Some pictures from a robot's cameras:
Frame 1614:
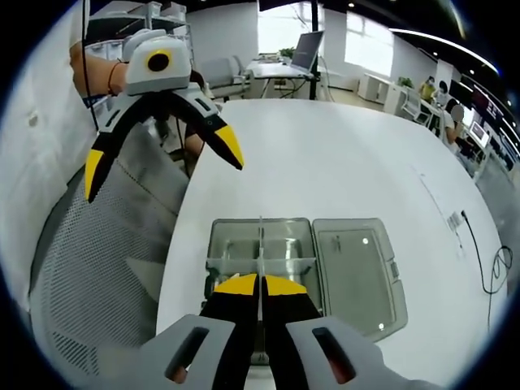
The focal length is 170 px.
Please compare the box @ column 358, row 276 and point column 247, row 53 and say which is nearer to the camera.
The box @ column 358, row 276

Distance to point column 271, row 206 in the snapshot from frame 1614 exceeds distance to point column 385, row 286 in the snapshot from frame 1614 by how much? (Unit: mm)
121 mm

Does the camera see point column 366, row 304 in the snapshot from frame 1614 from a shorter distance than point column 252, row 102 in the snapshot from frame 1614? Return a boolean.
True

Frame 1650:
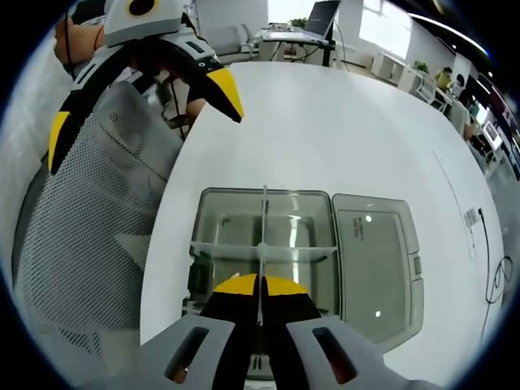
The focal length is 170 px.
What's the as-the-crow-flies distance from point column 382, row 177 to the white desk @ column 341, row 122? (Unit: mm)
135 mm

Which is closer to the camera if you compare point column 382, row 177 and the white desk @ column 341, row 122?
Point column 382, row 177

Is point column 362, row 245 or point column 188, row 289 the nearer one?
Point column 188, row 289

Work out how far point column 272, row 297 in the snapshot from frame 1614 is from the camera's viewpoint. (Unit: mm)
78 mm

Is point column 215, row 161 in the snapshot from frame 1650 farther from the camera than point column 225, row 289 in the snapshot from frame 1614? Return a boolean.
True

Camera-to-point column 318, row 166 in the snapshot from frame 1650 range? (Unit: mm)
225 mm

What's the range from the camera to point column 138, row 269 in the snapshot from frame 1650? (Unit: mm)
162 mm

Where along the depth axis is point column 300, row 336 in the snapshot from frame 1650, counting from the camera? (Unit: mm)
47 mm

